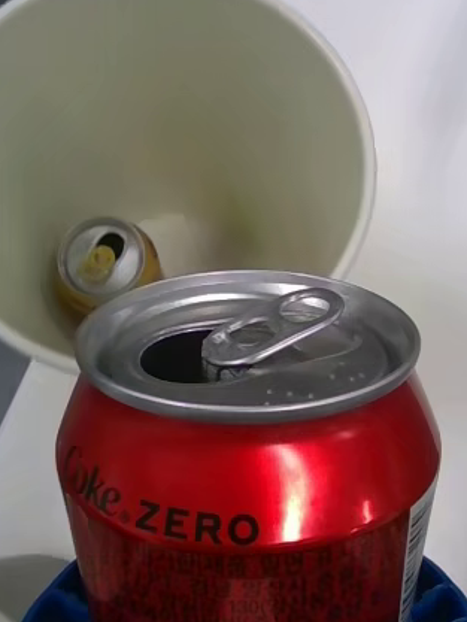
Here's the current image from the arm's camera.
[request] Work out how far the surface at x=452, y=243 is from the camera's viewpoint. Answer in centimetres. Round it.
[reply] Approx. 53 cm
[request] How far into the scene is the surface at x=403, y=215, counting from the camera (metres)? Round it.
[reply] Approx. 0.54 m
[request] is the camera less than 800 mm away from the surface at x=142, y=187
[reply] Yes
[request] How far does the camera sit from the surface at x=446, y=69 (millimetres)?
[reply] Approx. 583 mm
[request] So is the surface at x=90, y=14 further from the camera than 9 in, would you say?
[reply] Yes
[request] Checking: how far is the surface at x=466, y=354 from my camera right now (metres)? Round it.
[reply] Approx. 0.50 m
